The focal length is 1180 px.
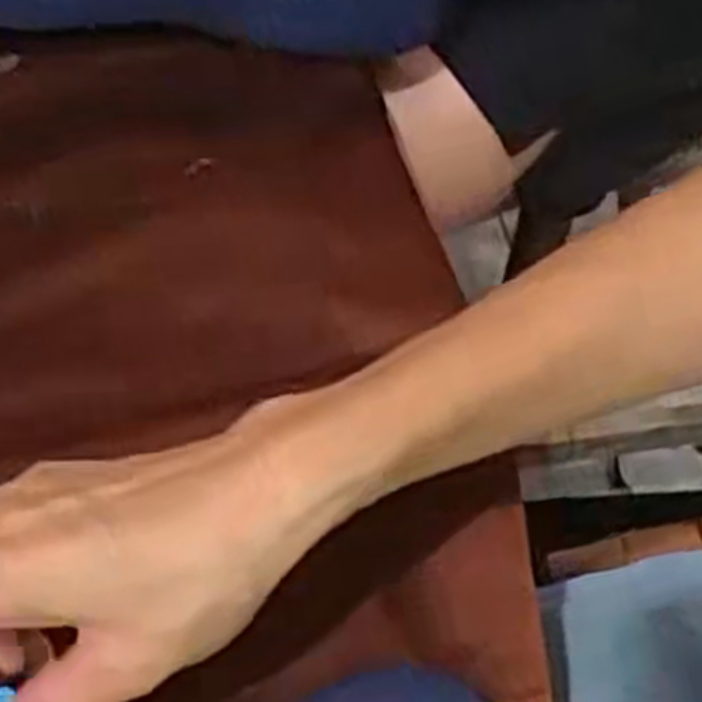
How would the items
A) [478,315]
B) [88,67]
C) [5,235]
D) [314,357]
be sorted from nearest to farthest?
1. [478,315]
2. [314,357]
3. [5,235]
4. [88,67]

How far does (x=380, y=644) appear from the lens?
15.16 inches

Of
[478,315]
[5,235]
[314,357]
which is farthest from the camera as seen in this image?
[5,235]

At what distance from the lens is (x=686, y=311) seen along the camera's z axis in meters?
0.370

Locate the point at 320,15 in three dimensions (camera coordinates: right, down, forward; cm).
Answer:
(-1.3, -15.3, 56.3)

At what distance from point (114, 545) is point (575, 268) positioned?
0.162m

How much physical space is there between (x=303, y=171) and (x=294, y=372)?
9.9cm

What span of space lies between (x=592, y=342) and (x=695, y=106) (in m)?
0.385

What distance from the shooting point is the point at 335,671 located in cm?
38.1

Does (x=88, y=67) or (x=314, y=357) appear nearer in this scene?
(x=314, y=357)

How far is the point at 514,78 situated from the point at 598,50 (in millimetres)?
45

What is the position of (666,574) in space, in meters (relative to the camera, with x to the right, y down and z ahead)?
(0.146, 0.103, 0.530)

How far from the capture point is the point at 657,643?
1.559ft

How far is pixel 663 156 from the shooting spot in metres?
0.720

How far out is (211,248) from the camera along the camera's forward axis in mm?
476

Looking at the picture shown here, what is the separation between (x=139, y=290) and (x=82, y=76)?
15.2 centimetres

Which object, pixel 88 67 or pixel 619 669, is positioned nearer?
pixel 619 669

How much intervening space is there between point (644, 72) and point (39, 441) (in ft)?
1.217

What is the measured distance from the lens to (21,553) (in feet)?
1.036

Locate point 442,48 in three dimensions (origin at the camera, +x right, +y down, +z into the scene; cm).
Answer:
(4.6, -14.8, 59.4)

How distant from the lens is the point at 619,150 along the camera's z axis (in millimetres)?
679

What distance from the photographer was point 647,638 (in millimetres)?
478

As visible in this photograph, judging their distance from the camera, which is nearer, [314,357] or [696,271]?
[696,271]
